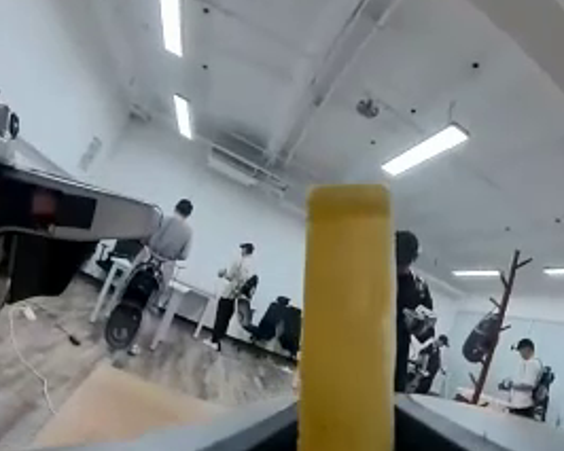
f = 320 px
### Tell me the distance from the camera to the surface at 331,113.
4.16 m

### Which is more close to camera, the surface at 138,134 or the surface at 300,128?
the surface at 300,128

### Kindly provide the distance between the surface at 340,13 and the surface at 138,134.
4.89 m

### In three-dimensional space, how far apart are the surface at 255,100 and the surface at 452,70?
2.69 m

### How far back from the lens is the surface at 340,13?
2.51 m

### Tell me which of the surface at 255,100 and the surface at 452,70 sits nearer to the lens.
the surface at 452,70

